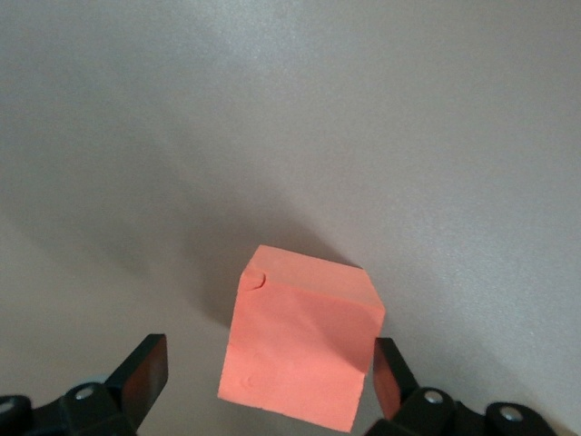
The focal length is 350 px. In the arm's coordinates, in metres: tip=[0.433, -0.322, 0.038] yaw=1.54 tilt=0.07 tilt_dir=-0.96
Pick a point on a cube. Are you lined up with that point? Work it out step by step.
Cube: pixel (304, 349)
Going straight down, the gripper lands at: (271, 354)
Offset right in the picture ≈ 0.016 m
Offset up in the picture ≈ 0.009 m
Picture right, in the arm's axes = (cos(yaw), sin(yaw)) = (cos(1.54), sin(1.54)) = (0.031, 1.000)
Picture up, in the arm's axes = (-sin(yaw), cos(yaw)) = (-1.000, 0.031)
Move = offset right × picture right + offset up × picture up = 0.016 × (0.031, 1.000) + 0.009 × (-1.000, 0.031) = (-0.009, 0.016) m
Goal = tip + move = (0.433, -0.322) + (-0.009, 0.016) = (0.424, -0.306) m
Distance to move = √((-0.009)² + 0.016²) = 0.018 m
Lined up (within 0.02 m)? 0.018 < 0.02, so yes
